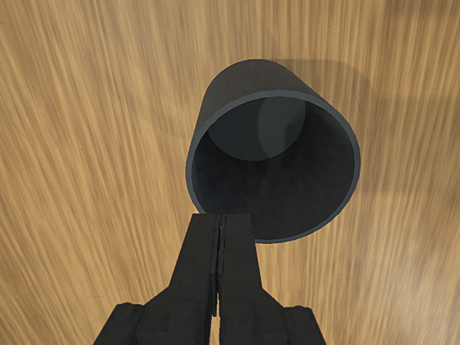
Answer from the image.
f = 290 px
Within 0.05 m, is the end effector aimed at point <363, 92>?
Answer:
no
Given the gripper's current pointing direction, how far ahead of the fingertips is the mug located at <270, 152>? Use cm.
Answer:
13.8 cm
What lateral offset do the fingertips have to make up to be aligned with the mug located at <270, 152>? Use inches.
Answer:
1.4 in to the right
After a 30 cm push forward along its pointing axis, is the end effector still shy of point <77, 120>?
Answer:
no
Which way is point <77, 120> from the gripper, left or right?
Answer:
left
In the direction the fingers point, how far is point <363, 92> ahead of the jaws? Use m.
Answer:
0.143 m
